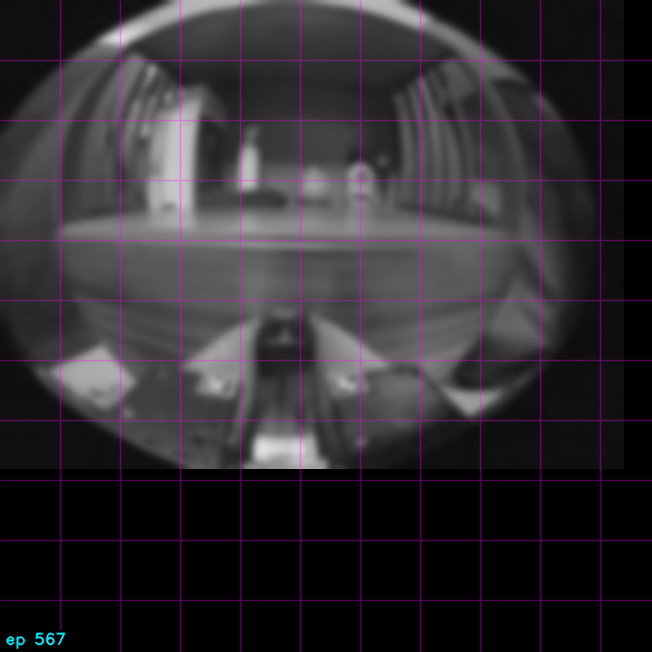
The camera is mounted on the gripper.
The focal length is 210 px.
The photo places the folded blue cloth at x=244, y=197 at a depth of 12.7 in.
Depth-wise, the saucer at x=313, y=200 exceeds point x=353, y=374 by 13.4 in.
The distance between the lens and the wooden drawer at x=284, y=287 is 5.1 in.
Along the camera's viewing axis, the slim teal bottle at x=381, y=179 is 18.2 in out.
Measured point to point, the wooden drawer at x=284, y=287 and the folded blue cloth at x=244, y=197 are 9.4 in apart.
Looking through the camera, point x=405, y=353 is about 6.2 in away.
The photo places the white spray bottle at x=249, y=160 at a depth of 15.6 in.
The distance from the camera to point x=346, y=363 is 3.2 in.
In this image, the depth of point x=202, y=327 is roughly 5.1 in.
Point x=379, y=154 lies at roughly 17.4 in from the camera.
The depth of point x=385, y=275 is 5.3 in.
